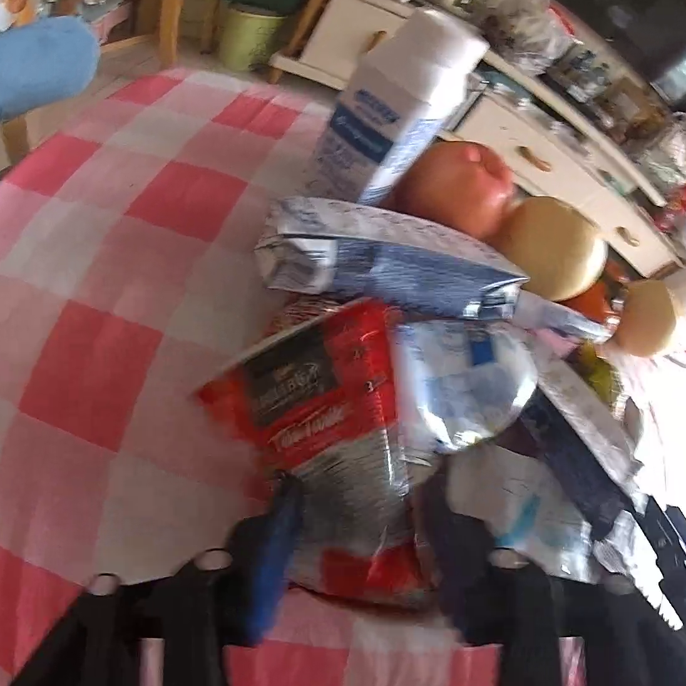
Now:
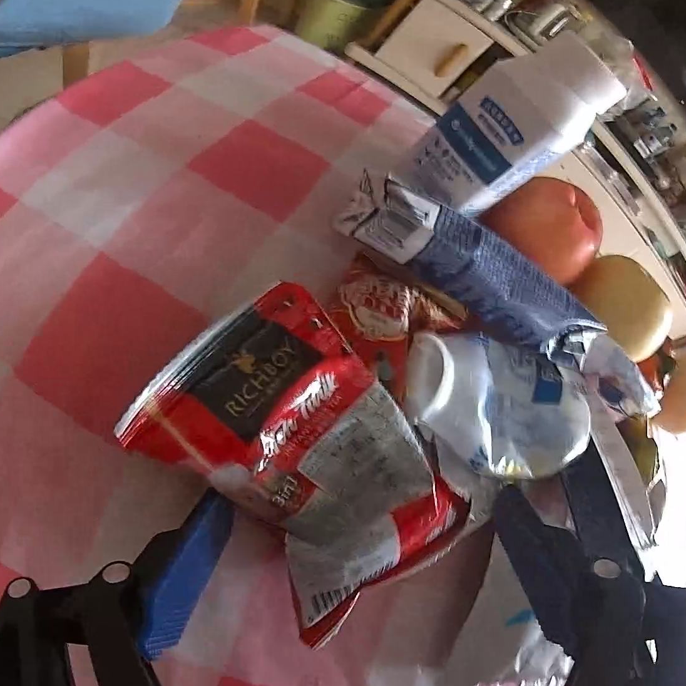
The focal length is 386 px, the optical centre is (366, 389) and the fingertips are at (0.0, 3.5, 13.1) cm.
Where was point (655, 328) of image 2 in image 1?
[586, 259]
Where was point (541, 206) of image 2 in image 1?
[442, 169]
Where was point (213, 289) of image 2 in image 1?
[166, 311]
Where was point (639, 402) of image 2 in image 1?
[580, 333]
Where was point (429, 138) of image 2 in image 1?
[324, 138]
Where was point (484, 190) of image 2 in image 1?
[380, 169]
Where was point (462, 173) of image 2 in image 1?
[355, 161]
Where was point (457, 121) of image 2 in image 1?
[343, 116]
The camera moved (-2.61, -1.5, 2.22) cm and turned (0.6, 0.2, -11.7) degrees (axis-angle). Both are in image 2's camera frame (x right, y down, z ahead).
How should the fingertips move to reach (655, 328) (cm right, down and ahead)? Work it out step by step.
In image 1: (586, 259)
Lens distortion: too large to triangulate
Depth ≈ 20.0 cm
Right of the camera ≈ 19.1 cm
Down from the camera ≈ -4.0 cm
Offset = (right, down, depth) − fingertips = (19.1, -4.0, 20.0) − (0.0, 3.5, 13.1) = (19.1, -7.5, 6.9) cm
Would the fingertips close on that exact spot? no
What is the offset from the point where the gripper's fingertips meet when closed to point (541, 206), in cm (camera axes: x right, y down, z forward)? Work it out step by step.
In image 1: (442, 169)
Lens distortion: too large to triangulate
Depth ≈ 17.9 cm
Right of the camera ≈ 9.6 cm
Down from the camera ≈ -10.1 cm
Offset = (right, down, depth) − fingertips = (9.6, -10.1, 17.9) − (0.0, 3.5, 13.1) = (9.6, -13.6, 4.8) cm
Would the fingertips close on that exact spot? no
